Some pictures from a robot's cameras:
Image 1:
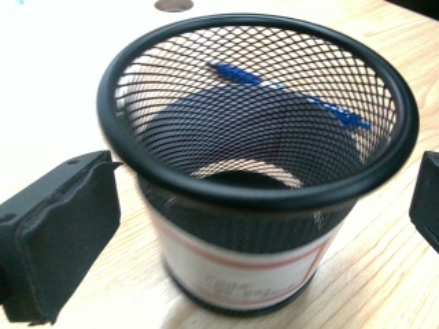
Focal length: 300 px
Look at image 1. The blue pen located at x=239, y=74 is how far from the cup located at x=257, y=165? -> Roughly 0.054 m
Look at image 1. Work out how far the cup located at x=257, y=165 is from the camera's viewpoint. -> Roughly 0.165 m
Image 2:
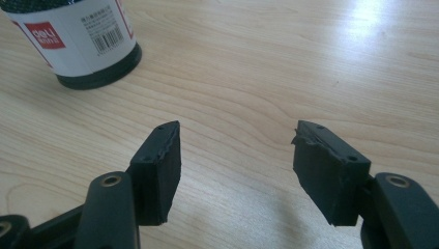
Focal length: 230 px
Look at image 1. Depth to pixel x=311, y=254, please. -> Roughly 0.094 m
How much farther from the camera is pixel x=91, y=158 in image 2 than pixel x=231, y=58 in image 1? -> 0.026 m
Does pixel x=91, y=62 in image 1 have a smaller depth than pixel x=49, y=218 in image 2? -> No
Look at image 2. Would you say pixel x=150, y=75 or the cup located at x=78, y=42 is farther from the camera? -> Pixel x=150, y=75
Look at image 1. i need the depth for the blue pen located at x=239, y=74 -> Roughly 0.132 m
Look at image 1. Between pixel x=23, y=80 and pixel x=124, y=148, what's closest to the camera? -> Pixel x=124, y=148
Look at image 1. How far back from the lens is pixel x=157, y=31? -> Roughly 0.110 m
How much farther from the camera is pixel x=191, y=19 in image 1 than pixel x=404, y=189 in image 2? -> 0.054 m
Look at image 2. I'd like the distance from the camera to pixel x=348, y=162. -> Roughly 0.067 m
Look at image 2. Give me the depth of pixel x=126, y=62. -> Roughly 0.205 m
